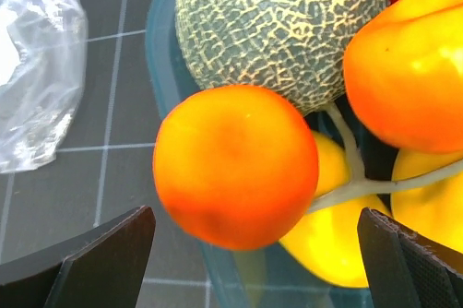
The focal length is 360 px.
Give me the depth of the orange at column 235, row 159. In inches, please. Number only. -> 5.6
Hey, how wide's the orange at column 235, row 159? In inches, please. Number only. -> 2.7
